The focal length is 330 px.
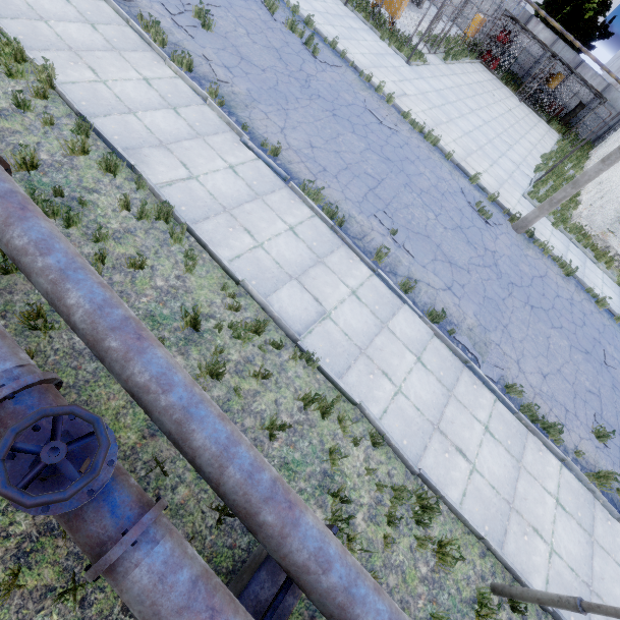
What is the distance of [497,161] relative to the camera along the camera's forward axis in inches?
646

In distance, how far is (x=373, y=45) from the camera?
1700cm

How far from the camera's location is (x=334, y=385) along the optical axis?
5.73 meters

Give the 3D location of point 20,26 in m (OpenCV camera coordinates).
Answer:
(-6.02, -5.88, 6.78)

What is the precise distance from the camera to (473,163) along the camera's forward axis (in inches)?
579

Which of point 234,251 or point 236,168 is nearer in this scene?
point 234,251

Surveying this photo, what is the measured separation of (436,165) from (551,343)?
7.58 m

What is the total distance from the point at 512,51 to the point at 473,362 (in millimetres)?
34364

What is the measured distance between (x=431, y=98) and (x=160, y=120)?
1500 cm

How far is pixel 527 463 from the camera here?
690 centimetres

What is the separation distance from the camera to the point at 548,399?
8.35 meters

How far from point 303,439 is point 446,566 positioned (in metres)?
2.87

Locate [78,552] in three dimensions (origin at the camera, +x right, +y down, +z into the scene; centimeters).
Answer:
(-244, 256, 336)

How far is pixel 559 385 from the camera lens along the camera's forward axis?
890 centimetres

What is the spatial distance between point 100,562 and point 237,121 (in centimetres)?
908

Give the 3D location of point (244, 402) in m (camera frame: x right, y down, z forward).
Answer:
(-1.00, 1.42, 4.92)

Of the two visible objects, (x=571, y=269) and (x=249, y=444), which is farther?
(x=571, y=269)

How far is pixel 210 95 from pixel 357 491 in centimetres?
955

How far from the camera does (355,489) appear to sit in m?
5.00

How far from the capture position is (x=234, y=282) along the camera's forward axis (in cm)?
593

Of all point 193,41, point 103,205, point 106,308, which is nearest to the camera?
point 106,308

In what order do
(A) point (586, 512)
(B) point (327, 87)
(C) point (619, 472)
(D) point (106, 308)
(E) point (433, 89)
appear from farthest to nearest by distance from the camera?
(E) point (433, 89) → (B) point (327, 87) → (C) point (619, 472) → (A) point (586, 512) → (D) point (106, 308)

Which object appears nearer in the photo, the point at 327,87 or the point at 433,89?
the point at 327,87
